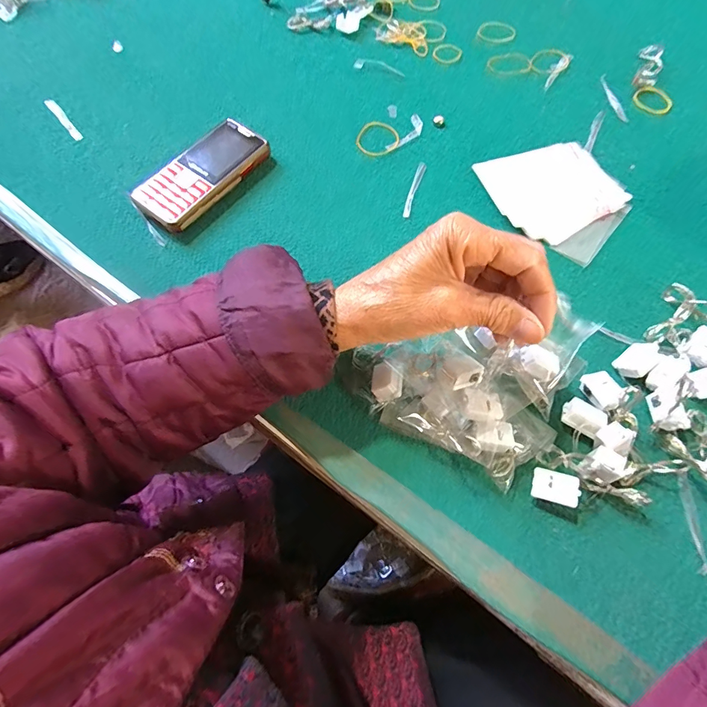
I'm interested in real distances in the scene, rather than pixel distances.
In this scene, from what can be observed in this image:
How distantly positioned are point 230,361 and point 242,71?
38.4 centimetres

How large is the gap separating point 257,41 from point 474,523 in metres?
0.55

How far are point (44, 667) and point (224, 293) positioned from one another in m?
0.18

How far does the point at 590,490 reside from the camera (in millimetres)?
272

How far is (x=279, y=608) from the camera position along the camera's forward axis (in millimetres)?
286

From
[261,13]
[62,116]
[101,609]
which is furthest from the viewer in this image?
[261,13]

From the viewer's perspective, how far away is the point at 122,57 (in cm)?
45.4

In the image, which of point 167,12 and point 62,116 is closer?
point 62,116

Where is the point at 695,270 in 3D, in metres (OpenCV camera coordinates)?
(0.292, -0.071, 0.342)

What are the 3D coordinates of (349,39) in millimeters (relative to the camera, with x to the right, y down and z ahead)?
(-4, -361, 460)

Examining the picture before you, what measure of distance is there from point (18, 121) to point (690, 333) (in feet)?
2.18

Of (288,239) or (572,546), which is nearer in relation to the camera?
(572,546)

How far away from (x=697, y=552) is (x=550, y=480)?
0.10 metres

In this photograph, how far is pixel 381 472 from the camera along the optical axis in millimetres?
279

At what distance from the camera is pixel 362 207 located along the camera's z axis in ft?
1.21

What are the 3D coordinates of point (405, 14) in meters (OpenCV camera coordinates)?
(0.061, -0.398, 0.471)

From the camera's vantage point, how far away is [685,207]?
369mm

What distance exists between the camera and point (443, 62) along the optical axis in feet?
1.48

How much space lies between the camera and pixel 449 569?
0.26 meters

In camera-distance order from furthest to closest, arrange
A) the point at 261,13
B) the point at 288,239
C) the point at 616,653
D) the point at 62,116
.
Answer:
the point at 261,13 → the point at 62,116 → the point at 288,239 → the point at 616,653

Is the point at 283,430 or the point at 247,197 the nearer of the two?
the point at 283,430

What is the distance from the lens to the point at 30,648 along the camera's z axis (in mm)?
127

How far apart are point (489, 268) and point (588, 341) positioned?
133 millimetres
